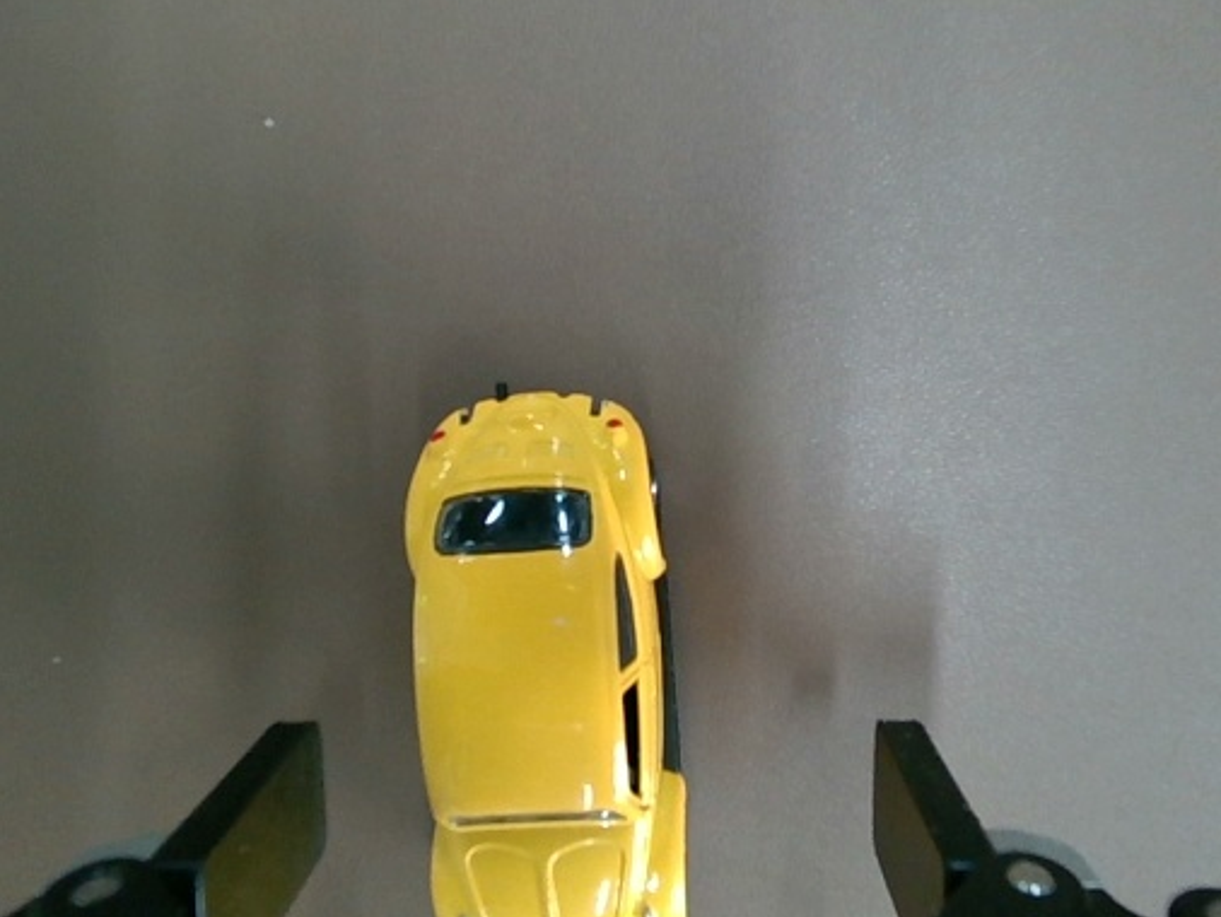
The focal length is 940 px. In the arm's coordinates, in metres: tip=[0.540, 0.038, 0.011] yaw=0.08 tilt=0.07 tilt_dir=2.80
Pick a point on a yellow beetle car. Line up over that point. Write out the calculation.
Yellow beetle car: at (541, 676)
Spot straight below the gripper: (600, 740)
Error right in the picture ≈ -0.008 m
Error up in the picture ≈ 0.017 m
Picture right, in the arm's axes = (cos(yaw), sin(yaw)) = (cos(0.08), sin(0.08)) = (0.997, 0.080)
Picture up, in the arm's axes = (-sin(yaw), cos(yaw)) = (-0.080, 0.997)
Move = error right × picture right + error up × picture up = -0.008 × (0.997, 0.080) + 0.017 × (-0.080, 0.997) = (-0.009, 0.016) m
Target = tip + move = (0.540, 0.038) + (-0.009, 0.016) = (0.531, 0.054) m
Distance to move = √((-0.009)² + 0.016²) = 0.018 m
Lined up before moving (within 0.02 m)? 0.018 < 0.02, so yes
